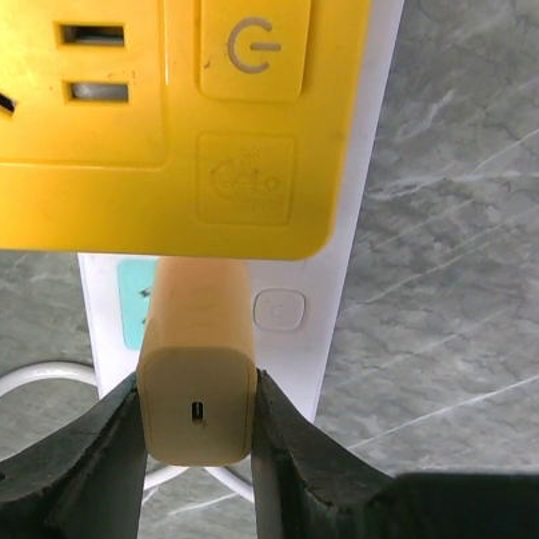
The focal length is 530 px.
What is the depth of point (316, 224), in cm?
7.4
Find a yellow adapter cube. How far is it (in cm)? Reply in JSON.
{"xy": [179, 127], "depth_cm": 6.6}
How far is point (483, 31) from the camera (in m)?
0.138
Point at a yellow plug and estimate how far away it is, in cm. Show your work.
Position in the image: (198, 363)
Endpoints: (139, 361), (254, 361)
Size in pixels = 254 - 139 = 115 px
Physical size ≈ 2.6 cm
Distance = focal length * physical size / size in pixels = 530 * 2.6 / 115 = 12.0 cm
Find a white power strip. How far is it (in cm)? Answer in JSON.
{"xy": [295, 294], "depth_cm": 18.4}
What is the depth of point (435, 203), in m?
0.169
